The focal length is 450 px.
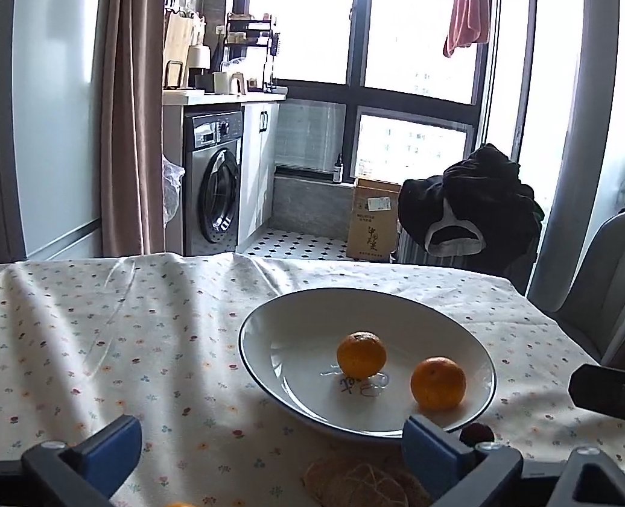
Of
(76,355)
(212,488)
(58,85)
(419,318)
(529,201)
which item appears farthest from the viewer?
(529,201)

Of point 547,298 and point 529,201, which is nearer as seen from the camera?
point 529,201

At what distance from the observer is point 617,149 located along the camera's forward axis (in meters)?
1.13

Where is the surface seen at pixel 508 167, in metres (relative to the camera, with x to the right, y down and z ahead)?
(0.596, -0.274, 1.257)

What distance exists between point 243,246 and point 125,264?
201.4 cm

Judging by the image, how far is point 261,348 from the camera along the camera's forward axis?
348 mm

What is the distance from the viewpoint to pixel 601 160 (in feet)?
3.70

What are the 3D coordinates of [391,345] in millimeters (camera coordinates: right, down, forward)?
(73, 83, 401)

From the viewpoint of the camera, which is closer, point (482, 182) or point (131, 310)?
point (131, 310)

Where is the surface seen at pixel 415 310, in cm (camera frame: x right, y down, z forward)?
(10.0, 5.3, 42.1)

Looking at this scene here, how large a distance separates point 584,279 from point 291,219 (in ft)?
6.90

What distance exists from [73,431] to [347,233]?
95.78 inches

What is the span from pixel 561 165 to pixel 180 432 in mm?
1366

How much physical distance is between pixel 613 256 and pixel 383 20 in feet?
6.94

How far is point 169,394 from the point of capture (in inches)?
12.46

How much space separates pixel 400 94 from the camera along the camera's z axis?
2.71 m

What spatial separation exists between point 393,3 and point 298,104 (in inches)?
36.89

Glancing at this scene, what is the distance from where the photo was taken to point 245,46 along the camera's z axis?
267.8 centimetres

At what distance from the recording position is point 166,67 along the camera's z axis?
5.166 feet

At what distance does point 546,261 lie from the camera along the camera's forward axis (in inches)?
51.57

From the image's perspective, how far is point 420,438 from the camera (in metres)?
0.12

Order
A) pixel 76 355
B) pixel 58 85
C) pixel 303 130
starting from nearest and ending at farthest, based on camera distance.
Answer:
pixel 76 355, pixel 58 85, pixel 303 130

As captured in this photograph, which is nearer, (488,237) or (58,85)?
(58,85)
